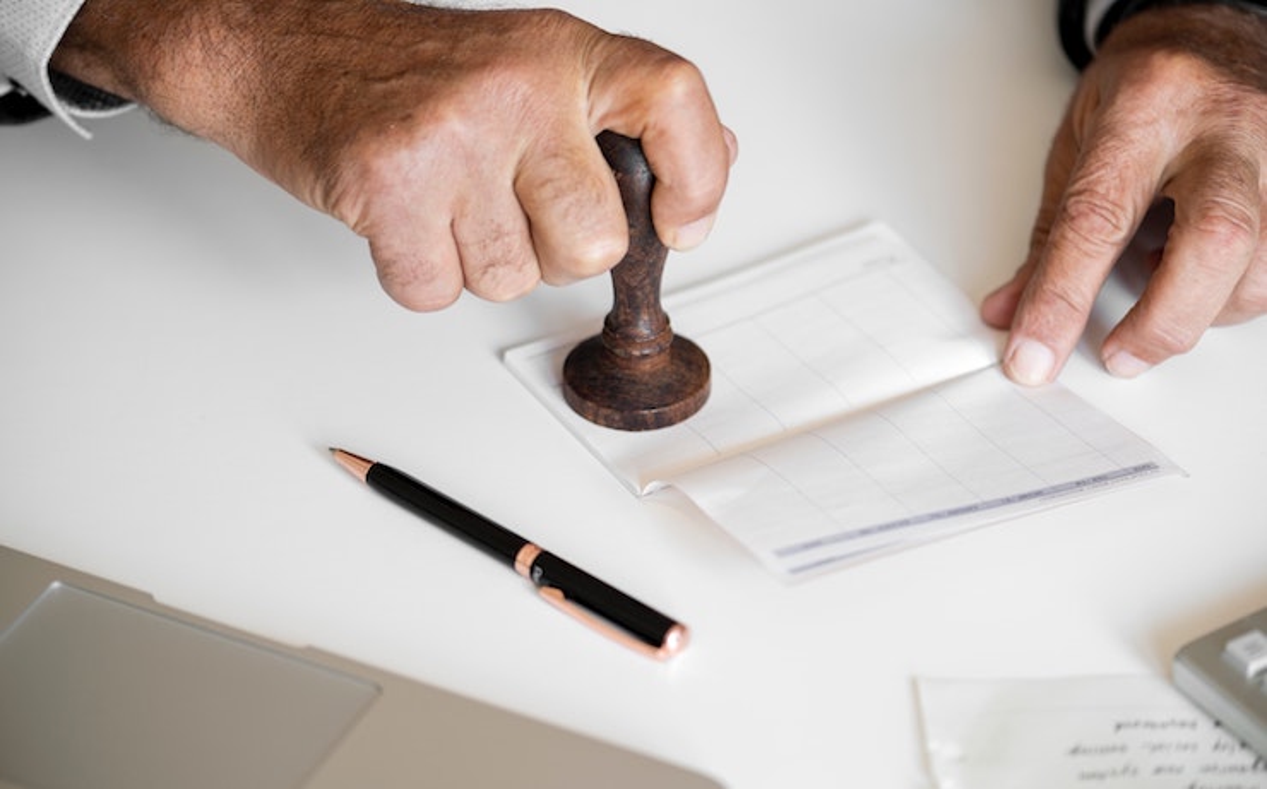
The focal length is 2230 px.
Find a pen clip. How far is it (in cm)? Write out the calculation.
Position in the image: (613, 630)
Opposite edges: (538, 591), (680, 651)
Size in pixels = sqrt((680 - 538)^2 + (651 - 591)^2) = 154 px
True size: about 4.2 cm
Distance = focal length * true size / size in pixels = 2230 * 4.2 / 154 = 60.8 cm
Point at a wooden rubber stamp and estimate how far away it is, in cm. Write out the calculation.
Position in the image: (636, 324)
Opposite edges: (632, 139), (639, 427)
Size in pixels = sqrt((639 - 632)^2 + (427 - 139)^2) = 288 px
True size: about 8.9 cm
Distance = focal length * true size / size in pixels = 2230 * 8.9 / 288 = 68.9 cm
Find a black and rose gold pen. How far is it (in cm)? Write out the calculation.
Position in the image: (529, 562)
Opposite edges: (331, 449), (680, 651)
Size in pixels = sqrt((680 - 331)^2 + (651 - 449)^2) = 403 px
True size: about 11.3 cm
Distance = focal length * true size / size in pixels = 2230 * 11.3 / 403 = 62.5 cm
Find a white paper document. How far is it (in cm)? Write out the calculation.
Position in the image: (850, 409)
Opposite edges: (511, 368), (1173, 466)
Size in pixels = sqrt((1173 - 511)^2 + (466 - 368)^2) = 669 px
True size: about 20.5 cm
Distance = focal length * true size / size in pixels = 2230 * 20.5 / 669 = 68.3 cm
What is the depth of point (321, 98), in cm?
66.7
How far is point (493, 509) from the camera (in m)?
0.66
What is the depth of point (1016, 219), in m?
0.78
